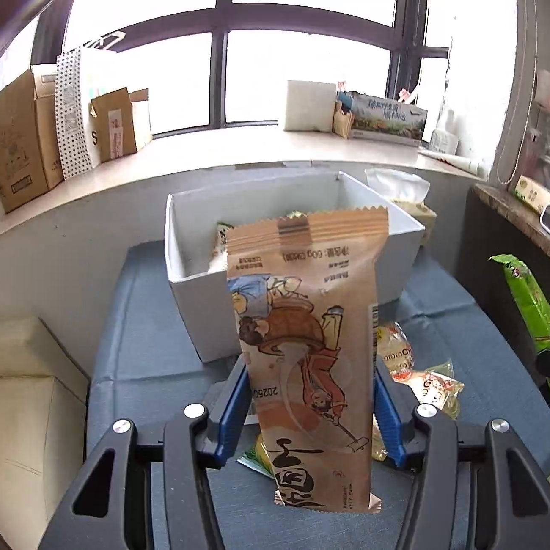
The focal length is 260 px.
(1) What's the camera's distance to the tall brown snack packet?
Solution: About 9.9 cm from the camera.
(2) Quick check: width of the tall brown snack packet?
Solution: Something like 5.3 cm.
(3) how far between the tall brown snack packet @ (x=312, y=351) and the bench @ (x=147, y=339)
Solution: Straight line: 27.9 cm.
